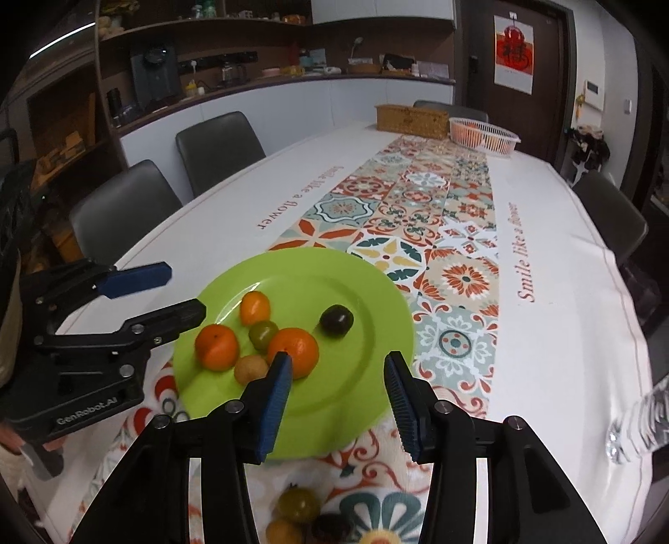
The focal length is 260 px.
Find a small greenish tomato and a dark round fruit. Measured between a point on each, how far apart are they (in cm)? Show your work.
Small greenish tomato: at (262, 334), depth ~ 20.2 cm
Dark round fruit: at (337, 320), depth ~ 21.1 cm
Gap in the image plane ~ 6.2 cm
Depth gap = 21.1 - 20.2 = 0.9 cm
Distance = sqrt(gap in the image plane**2 + depth gap**2) = sqrt(6.2**2 + 0.9**2) = 6.3 cm
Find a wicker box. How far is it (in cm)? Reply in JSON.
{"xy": [412, 121], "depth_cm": 72.4}
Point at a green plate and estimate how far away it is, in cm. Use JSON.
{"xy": [376, 293], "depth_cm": 23.7}
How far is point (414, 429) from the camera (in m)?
0.07
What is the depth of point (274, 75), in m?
1.22
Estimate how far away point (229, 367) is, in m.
0.20
